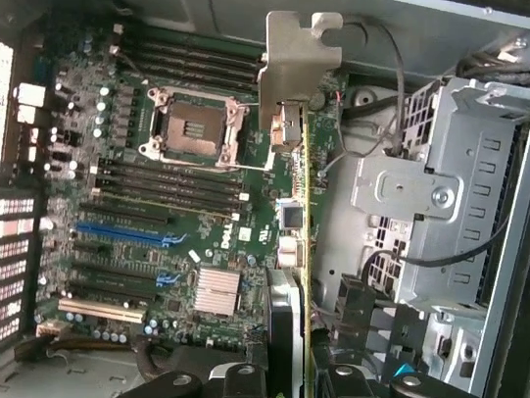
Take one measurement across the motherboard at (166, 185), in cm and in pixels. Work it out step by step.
Real size ≈ 30.6 cm
Endpoints: (144, 334), (190, 34)
Apparent size = sqrt((190 - 144)^2 + (334 - 34)^2) = 304 px
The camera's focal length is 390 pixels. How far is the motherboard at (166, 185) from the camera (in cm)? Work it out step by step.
Depth = focal length * real size / apparent size = 390 * 30.6 / 304 = 39.3 cm
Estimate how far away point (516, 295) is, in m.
0.259
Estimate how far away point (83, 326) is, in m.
0.404
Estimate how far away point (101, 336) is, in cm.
40.1
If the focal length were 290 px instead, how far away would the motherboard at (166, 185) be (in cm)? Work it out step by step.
Depth = focal length * real size / apparent size = 290 * 30.6 / 304 = 29.2 cm
